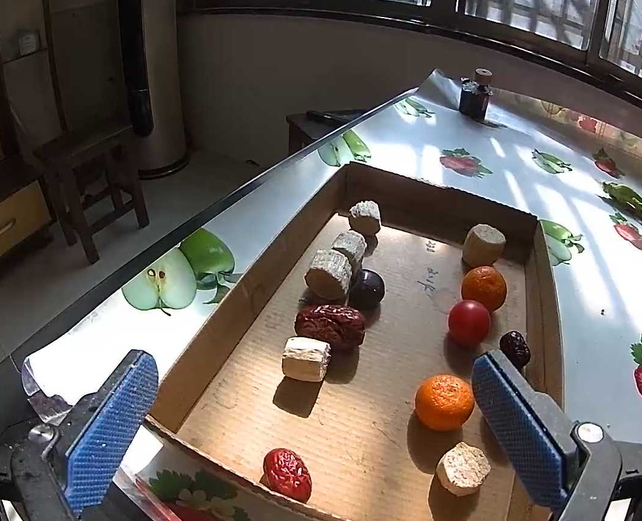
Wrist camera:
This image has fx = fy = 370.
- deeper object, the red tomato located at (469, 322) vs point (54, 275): point (54, 275)
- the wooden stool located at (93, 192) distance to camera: 155.2 cm
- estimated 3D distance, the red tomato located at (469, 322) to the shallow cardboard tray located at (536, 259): 12.1 cm
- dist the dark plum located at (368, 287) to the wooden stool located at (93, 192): 175.7 cm
